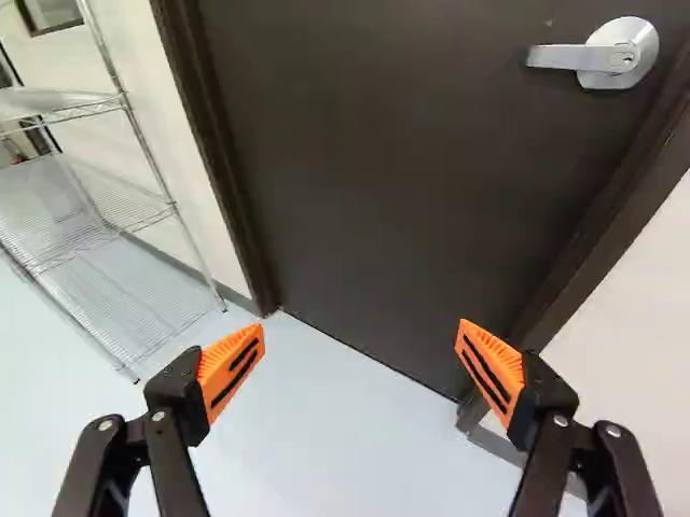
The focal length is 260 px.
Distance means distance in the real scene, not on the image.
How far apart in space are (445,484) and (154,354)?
1.109 metres

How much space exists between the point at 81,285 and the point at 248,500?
1.354m

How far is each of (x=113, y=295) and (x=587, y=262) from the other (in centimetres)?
172.2

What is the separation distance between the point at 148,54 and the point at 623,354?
46.69 inches

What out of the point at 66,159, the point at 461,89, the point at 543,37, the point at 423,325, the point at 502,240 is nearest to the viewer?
the point at 543,37

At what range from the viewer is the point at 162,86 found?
0.636m

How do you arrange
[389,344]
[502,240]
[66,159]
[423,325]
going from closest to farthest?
[502,240]
[423,325]
[389,344]
[66,159]

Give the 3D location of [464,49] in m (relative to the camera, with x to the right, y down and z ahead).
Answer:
(0.160, -0.324, 0.370)

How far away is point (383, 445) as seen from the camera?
78.2 cm

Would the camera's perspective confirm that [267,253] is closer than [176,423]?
No

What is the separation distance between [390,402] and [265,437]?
41.3cm

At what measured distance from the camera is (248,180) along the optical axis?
2.524 feet

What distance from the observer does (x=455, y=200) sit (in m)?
0.495

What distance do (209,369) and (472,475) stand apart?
35.82 inches

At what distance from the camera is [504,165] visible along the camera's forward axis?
0.423 meters

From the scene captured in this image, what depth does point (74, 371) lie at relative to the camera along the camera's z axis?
37.08 inches

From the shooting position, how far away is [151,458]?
0.088m

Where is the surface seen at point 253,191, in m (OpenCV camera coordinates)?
(-0.310, -0.240, 0.784)

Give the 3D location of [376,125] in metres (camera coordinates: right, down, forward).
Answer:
(0.042, -0.278, 0.494)

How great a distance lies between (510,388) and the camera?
0.121 metres

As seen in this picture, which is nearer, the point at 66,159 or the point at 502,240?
the point at 502,240

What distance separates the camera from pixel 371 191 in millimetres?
578
